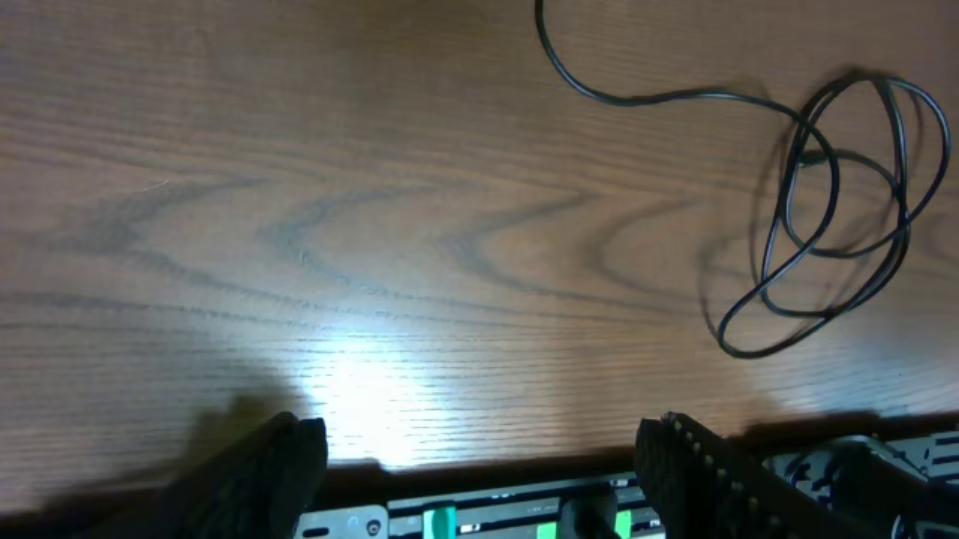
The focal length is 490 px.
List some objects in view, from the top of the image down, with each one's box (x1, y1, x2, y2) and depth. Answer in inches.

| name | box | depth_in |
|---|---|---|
| black cable | [535, 0, 950, 359] | 15.7 |
| black cable | [782, 434, 929, 487] | 16.7 |

